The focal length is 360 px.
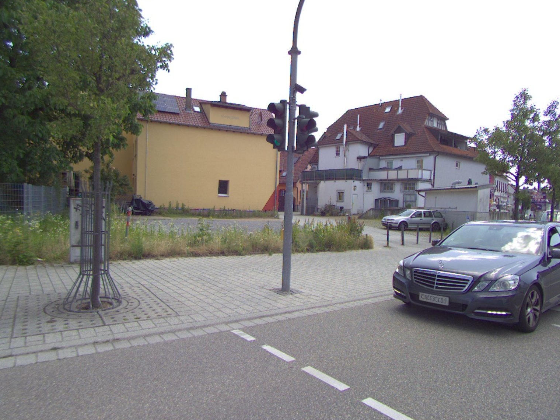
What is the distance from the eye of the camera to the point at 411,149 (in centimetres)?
4006

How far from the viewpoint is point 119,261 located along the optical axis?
8.48 metres

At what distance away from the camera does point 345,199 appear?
1568 inches

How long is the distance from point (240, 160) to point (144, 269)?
2250 cm

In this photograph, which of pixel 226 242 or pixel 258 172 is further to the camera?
pixel 258 172

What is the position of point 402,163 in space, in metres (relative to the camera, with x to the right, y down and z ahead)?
(13.47, -4.92, 41.31)

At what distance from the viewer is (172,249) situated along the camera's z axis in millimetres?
10203

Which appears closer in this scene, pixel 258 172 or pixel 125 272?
pixel 125 272

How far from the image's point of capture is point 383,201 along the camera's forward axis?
39.3 meters

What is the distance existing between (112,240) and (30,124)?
29.9 ft

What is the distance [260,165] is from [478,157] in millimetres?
17644

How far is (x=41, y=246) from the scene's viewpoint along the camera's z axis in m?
8.47

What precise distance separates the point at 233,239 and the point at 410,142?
34.4m

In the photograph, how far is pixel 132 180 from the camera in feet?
91.0

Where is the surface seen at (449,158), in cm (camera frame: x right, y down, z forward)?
(1848, -540, 4137)

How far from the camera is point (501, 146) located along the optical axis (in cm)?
1484

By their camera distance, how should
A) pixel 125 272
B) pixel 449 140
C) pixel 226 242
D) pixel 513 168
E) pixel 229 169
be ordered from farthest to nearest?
pixel 449 140 > pixel 229 169 > pixel 513 168 > pixel 226 242 > pixel 125 272

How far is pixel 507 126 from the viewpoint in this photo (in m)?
14.5

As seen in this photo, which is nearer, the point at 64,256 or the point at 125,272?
the point at 125,272

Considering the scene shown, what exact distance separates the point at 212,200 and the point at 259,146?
5.97 m

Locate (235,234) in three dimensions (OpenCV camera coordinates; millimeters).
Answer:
(-1628, 841, 13132)

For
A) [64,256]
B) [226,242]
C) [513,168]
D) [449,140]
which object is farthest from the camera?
[449,140]

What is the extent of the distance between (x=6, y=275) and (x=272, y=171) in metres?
25.2
